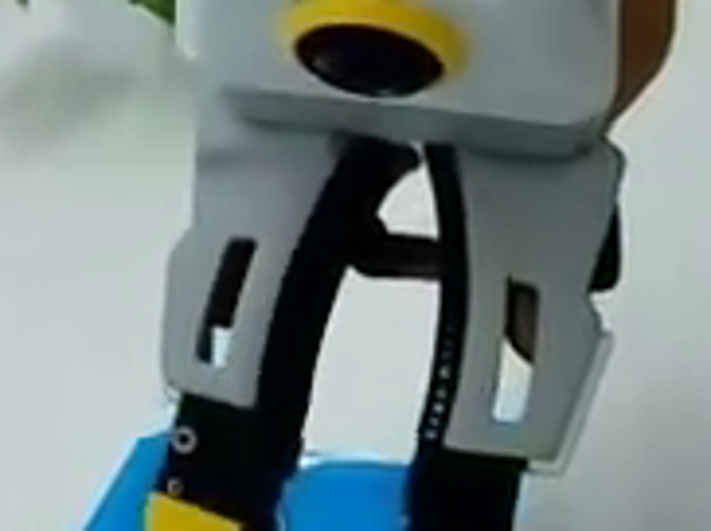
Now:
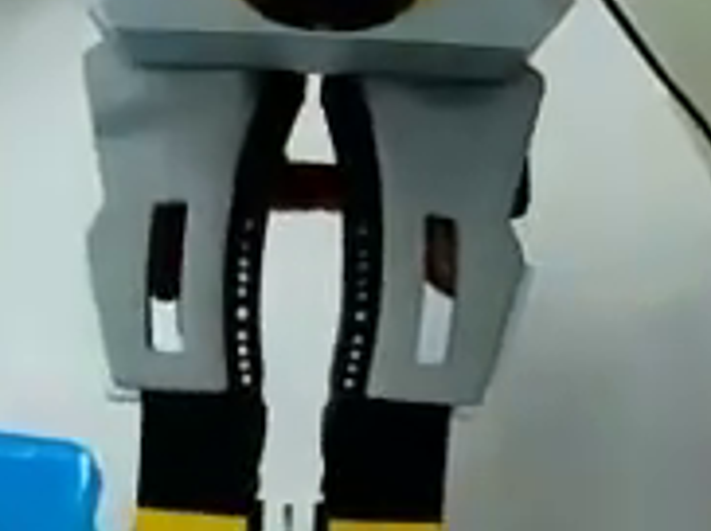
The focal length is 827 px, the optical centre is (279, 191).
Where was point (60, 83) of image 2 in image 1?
hidden
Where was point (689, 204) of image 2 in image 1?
out of view
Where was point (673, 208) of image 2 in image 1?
out of view
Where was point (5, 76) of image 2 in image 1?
hidden
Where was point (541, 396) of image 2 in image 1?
out of view
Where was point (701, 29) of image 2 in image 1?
out of view
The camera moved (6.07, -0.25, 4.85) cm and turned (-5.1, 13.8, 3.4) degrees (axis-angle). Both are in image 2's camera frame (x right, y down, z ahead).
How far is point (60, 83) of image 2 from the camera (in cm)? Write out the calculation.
Match in image 1: hidden, so can't triangulate
Estimated depth ≈ 49.7 cm
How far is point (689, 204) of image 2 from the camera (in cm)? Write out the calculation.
Match in image 1: out of view, so can't triangulate
Estimated depth ≈ 36.5 cm
